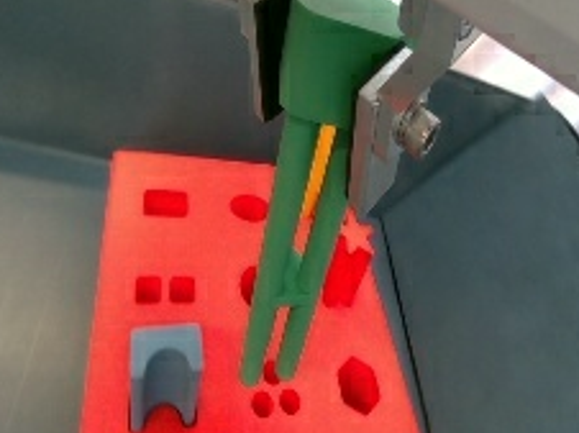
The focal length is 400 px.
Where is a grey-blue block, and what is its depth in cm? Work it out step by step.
Position in the image: (167, 359)
Opposite edges: (131, 379), (198, 379)
Span in pixels = 198 − 131 = 67 px
Physical span ≈ 3.5 cm
Depth = focal length × physical span ÷ span in pixels = 400 × 3.5 ÷ 67 = 20.9 cm
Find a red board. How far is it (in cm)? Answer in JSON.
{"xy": [178, 247], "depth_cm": 32.6}
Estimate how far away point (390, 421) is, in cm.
29.8
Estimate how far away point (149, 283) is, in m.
0.31
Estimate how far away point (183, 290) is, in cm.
31.9
